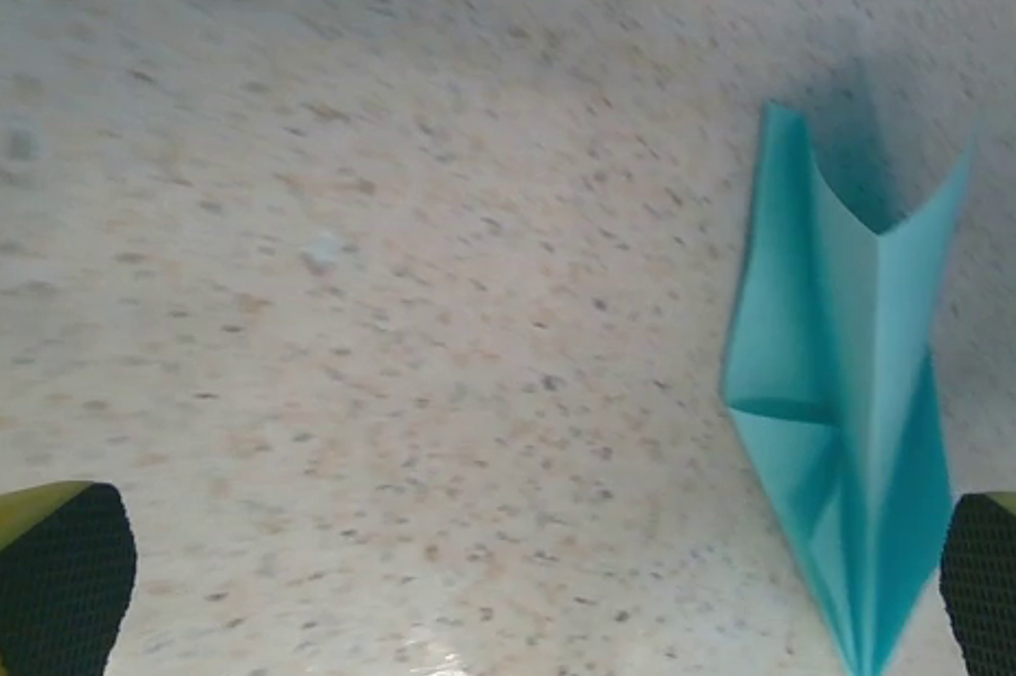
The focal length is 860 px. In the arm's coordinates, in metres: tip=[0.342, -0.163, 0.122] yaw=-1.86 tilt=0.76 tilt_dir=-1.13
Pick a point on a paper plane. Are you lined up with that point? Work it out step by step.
Paper plane: pixel (852, 415)
Going straight down, the gripper lands at: (241, 374)
Offset right in the picture ~ 0.178 m
Offset up in the picture ~ -0.026 m
Picture right, in the arm's axes = (cos(yaw), sin(yaw)) = (cos(-1.86), sin(-1.86)) = (-0.285, -0.958)
Picture up, in the arm's axes = (-sin(yaw), cos(yaw)) = (0.958, -0.285)
Move = offset right * picture right + offset up * picture up = 0.178 * (-0.285, -0.958) + (-0.026) * (0.958, -0.285) = (-0.076, -0.163) m
Target = tip + move = (0.342, -0.163) + (-0.076, -0.163) = (0.266, -0.326) m
Distance to move = sqrt((-0.076)**2 + (-0.163)**2) = 0.180 m
Lined up (within 0.02 m)? 0.180 >= 0.02, so no
